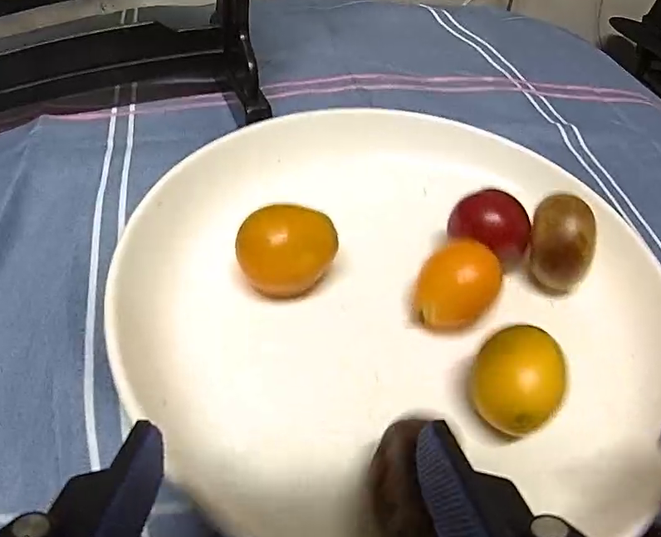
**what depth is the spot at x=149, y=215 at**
Roughly 0.206 m from the viewpoint.

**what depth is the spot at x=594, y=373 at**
Roughly 0.205 m from the viewpoint.

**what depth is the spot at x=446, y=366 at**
Roughly 0.202 m from the viewpoint.

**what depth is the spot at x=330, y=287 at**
Roughly 0.224 m from the viewpoint.

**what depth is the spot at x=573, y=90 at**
Roughly 0.386 m from the viewpoint.

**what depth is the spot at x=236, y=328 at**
Roughly 0.203 m from the viewpoint.

